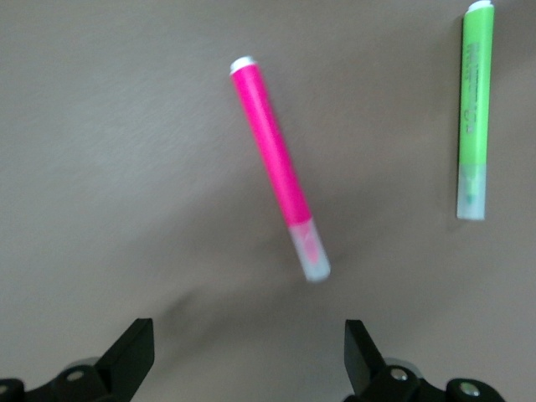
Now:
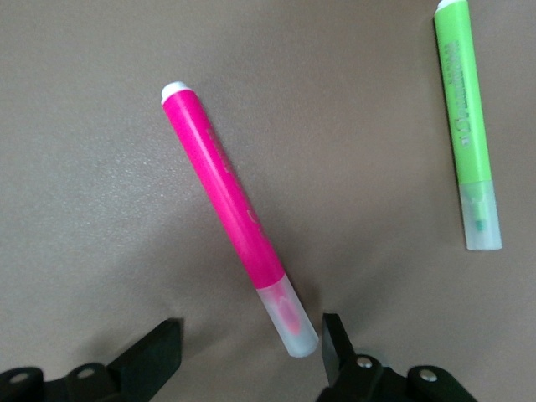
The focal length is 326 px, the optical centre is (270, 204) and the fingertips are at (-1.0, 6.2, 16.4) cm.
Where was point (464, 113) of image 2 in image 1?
[473, 106]
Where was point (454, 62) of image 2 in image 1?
[473, 61]
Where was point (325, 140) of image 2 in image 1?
[355, 115]
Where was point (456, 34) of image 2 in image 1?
[478, 36]
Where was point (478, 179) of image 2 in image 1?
[475, 162]
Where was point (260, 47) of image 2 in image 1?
[312, 31]
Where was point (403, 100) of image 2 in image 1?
[424, 88]
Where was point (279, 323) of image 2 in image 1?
[302, 254]
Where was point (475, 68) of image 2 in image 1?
[489, 67]
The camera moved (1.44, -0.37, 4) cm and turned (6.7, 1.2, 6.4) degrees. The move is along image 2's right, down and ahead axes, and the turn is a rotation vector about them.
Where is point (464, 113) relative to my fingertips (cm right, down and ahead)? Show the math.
Same point in image 1: (473, 106)
Lens distortion: small
With the camera's turn undone = (473, 106) rotated by (-6.7, -1.2, -6.4) degrees = (448, 127)
Shift in x = 448 - 464 = -16 px
Pixels from centre = 448 - 270 = 178 px
Depth = (focal length · move right - pixels from centre · move ahead) / shift = (326 · 1.44 - 178 · 4) / (-16) = (469.44 - 712) / (-16) = -242.56 / (-16) = 15.2 cm
Right of the camera = (x - centre x) · depth / focal length = (464 - 270) · 15.2 / 326 = 9.0 cm
Down from the camera = (y - centre y) · depth / focal length = (113 - 204) · 15.2 / 326 = -4.2 cm
From the fingertips = (right, down, depth) - fingertips = (9.0, -4.2, 15.2) - (-1.0, 6.2, 16.4) = (10.0, -10.4, -1.2) cm
Between the fingers? no
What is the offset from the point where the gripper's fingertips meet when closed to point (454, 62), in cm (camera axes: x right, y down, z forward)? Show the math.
Same point in image 1: (473, 61)
Lens distortion: small
With the camera's turn undone = (473, 61) rotated by (-6.7, -1.2, -6.4) degrees = (441, 86)
Shift in y = 86 - 62 = 24 px
Pixels from centre = 86 - 204 = -118 px
Depth = (focal length · move down - pixels from centre · move ahead) / shift = (326 · (-0.37) - (-118) · 4) / 24 = (-120.62 - (-472)) / 24 = 351.38 / 24 = 14.6 cm
Right of the camera ≈ 8.3 cm
Down from the camera ≈ -6.5 cm
From the fingertips = (right, down, depth) - fingertips = (8.3, -6.5, 14.6) - (-1.0, 6.2, 16.4) = (9.3, -12.7, -1.8) cm
Between the fingers? no
